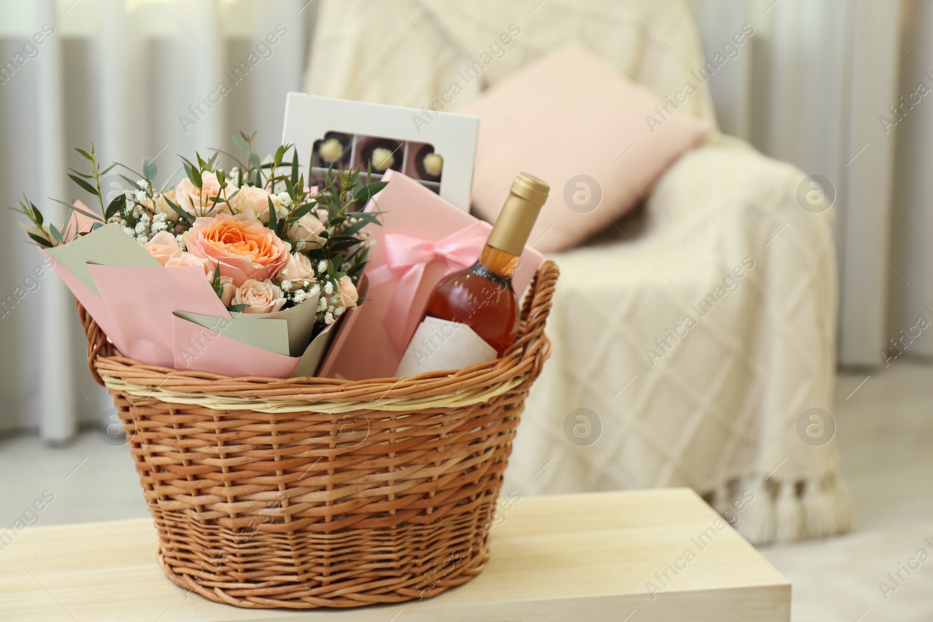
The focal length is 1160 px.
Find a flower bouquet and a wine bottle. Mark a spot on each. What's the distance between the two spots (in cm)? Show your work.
Flower bouquet: at (214, 258), depth ≈ 88.9 cm
Wine bottle: at (479, 294), depth ≈ 96.0 cm
Difference across the image ≈ 20.5 cm
Depth difference = 96.0 - 88.9 = 7.1 cm
Straight-line distance = sqrt(difference across the image^2 + depth difference^2) = sqrt(20.5^2 + 7.1^2) = 21.7 cm
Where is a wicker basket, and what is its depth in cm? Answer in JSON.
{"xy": [325, 470], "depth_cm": 89.1}
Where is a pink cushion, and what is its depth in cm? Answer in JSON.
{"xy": [575, 144], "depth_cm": 206.3}
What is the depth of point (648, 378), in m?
1.757
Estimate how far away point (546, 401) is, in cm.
170.8
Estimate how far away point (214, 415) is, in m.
0.876
